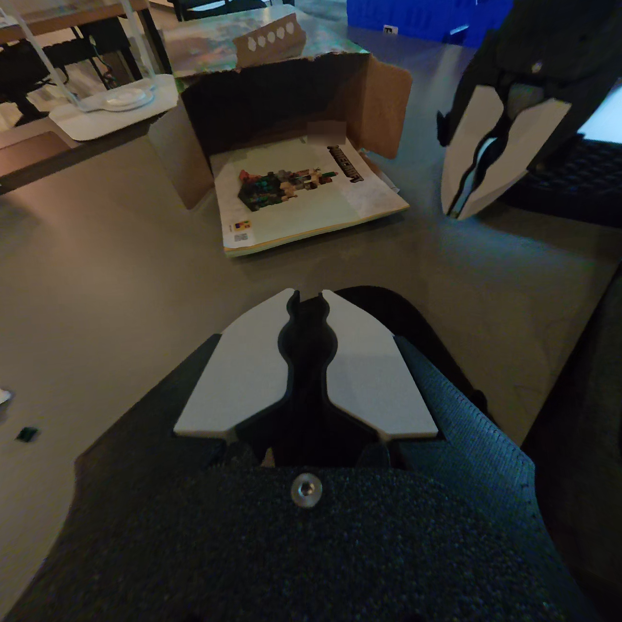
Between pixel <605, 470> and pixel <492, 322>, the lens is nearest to pixel <605, 470>.
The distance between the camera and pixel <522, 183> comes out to 256 millimeters.
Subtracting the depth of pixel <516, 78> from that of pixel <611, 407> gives -45 millimeters.
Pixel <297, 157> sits 323 millimeters from the camera.
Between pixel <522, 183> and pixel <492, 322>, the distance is 161 millimeters.
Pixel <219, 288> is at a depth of 230 millimeters.
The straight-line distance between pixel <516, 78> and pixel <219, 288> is 278 millimeters.
